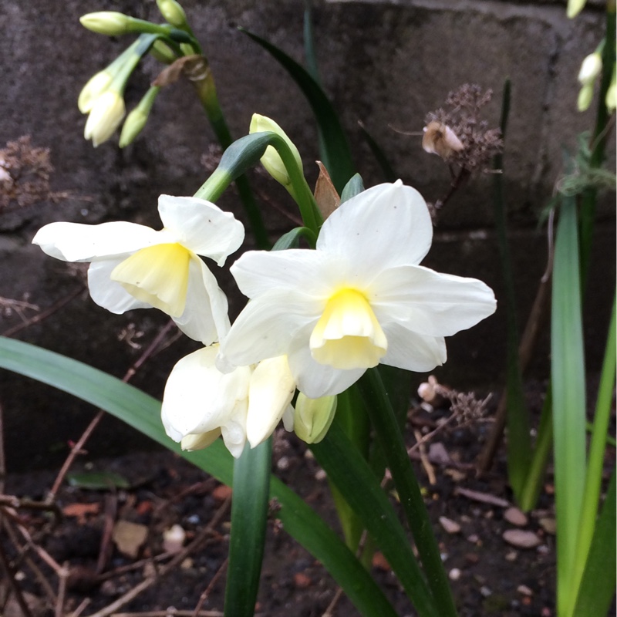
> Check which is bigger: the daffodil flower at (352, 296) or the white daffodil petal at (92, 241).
The daffodil flower
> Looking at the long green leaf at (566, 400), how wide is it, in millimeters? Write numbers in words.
Nine millimetres
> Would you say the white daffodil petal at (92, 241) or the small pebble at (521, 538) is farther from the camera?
The small pebble
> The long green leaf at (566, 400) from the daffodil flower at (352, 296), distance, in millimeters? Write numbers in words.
One hundred fifteen millimetres
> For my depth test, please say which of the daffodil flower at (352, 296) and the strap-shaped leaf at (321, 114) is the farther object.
The strap-shaped leaf
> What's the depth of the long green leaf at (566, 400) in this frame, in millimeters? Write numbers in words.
Two hundred twenty-one millimetres
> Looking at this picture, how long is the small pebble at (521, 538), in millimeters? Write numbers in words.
Fourteen millimetres
